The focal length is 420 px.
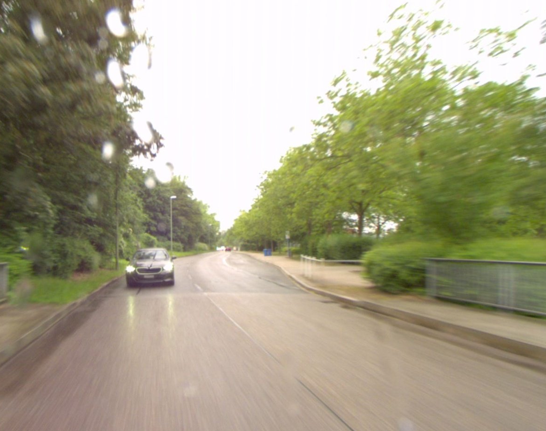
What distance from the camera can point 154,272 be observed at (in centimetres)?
1519

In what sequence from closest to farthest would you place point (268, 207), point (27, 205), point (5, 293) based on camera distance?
point (5, 293) → point (27, 205) → point (268, 207)

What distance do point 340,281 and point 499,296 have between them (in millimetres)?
11698

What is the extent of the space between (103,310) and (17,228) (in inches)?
151

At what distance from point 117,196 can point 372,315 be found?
18058mm

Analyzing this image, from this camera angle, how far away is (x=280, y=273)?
30.9m

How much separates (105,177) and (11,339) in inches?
678

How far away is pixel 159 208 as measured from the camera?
239ft

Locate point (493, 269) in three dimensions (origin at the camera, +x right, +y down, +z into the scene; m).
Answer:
(4.33, 1.18, 10.40)

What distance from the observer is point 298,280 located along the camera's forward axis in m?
23.0

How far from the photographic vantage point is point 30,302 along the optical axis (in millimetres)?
9384

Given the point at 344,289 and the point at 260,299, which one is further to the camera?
the point at 344,289

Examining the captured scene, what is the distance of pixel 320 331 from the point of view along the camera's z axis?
30.9ft

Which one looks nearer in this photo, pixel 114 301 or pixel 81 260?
pixel 114 301

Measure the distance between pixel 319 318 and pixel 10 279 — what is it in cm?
800

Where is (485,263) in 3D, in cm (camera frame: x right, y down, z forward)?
(434, 109, 1083)

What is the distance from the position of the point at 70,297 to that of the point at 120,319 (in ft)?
8.32

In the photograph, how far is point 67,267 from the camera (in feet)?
50.3

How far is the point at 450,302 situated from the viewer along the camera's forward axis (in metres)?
11.0

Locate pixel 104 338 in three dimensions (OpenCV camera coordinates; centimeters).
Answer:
(-307, 222, 712)

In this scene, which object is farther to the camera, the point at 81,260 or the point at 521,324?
the point at 81,260

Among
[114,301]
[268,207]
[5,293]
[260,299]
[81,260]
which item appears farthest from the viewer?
[268,207]

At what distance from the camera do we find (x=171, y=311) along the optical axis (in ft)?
37.7
